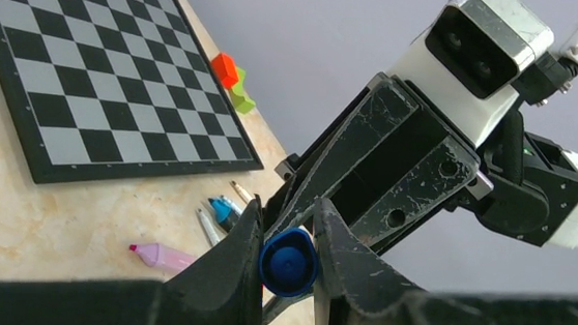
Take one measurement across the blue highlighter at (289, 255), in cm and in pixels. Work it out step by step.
Physical span ≈ 1.6 cm
Edge pixels: (289, 229), (289, 296)
Span in the image = 296 − 229 = 67 px
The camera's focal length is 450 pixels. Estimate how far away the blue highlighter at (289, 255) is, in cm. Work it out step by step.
Distance = focal length × physical span ÷ span in the image = 450 × 1.6 ÷ 67 = 10.7 cm
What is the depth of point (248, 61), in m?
0.81
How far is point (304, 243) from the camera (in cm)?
11.3
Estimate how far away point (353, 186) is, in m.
0.22
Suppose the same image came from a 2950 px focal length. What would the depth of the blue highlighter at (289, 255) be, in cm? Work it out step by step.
Distance = focal length × physical span ÷ span in the image = 2950 × 1.6 ÷ 67 = 70.4 cm
